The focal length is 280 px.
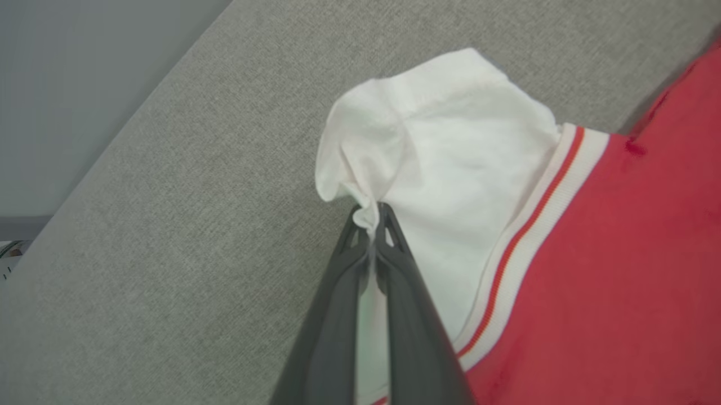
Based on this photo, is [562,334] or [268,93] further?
[268,93]

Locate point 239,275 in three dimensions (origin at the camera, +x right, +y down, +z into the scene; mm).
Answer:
(-62, 43, 140)

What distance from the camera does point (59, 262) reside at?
16.4 cm

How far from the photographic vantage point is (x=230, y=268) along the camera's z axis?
141 mm

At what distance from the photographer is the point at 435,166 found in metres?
0.130

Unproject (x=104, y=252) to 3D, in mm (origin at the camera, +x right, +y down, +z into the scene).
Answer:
(-152, 36, 157)

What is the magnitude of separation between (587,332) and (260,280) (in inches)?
6.12

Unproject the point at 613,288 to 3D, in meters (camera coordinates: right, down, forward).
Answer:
(0.114, 0.043, 0.119)

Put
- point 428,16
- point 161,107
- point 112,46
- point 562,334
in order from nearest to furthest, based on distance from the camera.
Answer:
point 562,334 → point 428,16 → point 161,107 → point 112,46

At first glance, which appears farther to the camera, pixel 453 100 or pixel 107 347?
pixel 107 347

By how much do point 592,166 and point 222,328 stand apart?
0.191 m

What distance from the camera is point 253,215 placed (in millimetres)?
142

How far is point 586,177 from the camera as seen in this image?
4.57 inches

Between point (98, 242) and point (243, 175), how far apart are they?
10.4 centimetres

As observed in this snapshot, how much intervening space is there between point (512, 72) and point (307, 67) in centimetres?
10.4

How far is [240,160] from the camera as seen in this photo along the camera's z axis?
0.483 feet

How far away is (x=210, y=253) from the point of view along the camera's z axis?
0.472ft

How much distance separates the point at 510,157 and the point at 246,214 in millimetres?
134

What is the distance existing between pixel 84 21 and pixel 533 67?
1.320 feet

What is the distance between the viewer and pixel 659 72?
12.2 cm

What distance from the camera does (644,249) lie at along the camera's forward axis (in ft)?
0.380

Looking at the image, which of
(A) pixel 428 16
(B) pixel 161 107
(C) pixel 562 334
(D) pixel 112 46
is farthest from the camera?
(D) pixel 112 46

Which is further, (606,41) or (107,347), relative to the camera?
(107,347)
